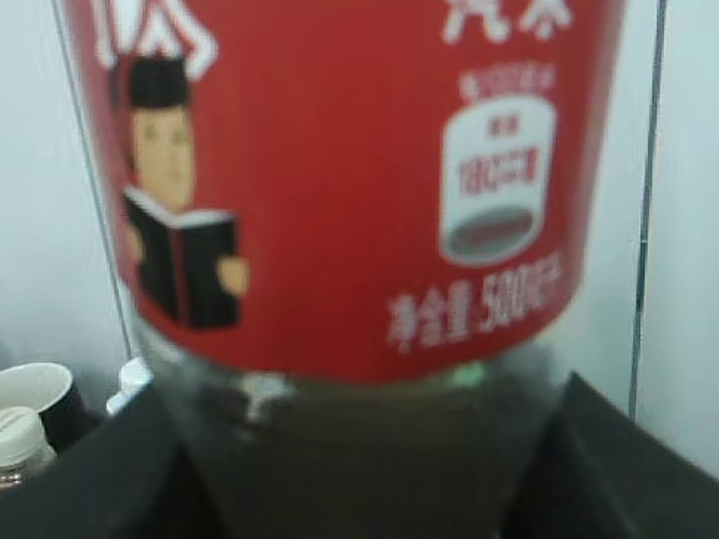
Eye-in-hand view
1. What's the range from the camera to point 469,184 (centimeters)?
6.0
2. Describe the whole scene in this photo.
A drink container with a red label fills most of the view, showing white Chinese text and a cartoon person holding an open book. Behind it are pale wall panels with dark vertical seams. At the lower left are a dark round container with a white rim and small items with white caps.
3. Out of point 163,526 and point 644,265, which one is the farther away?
point 644,265
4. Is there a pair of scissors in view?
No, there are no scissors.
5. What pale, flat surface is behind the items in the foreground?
A pale panelled wall
